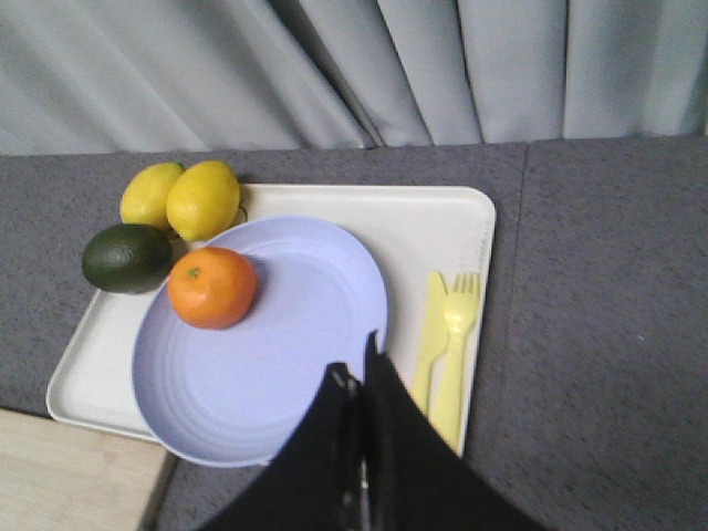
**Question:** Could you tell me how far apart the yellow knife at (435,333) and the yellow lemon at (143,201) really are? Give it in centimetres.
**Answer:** 31.3

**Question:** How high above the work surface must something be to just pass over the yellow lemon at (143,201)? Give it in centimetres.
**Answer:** 5.7

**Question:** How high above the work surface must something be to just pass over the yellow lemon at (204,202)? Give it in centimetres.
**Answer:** 6.4

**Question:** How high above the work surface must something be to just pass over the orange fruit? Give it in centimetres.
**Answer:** 6.5

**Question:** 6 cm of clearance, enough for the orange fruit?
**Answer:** no

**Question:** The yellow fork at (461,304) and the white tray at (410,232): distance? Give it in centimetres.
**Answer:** 9.1

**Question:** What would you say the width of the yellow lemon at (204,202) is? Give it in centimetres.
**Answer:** 7.9

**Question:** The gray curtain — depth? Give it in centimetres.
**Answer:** 57.7

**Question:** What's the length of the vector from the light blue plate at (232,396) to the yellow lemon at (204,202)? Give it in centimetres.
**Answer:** 18.1

